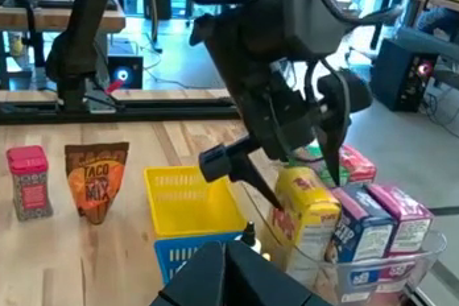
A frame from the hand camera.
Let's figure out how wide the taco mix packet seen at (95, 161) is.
0.068 metres

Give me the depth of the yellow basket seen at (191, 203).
0.630 metres

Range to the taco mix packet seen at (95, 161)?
0.545 metres

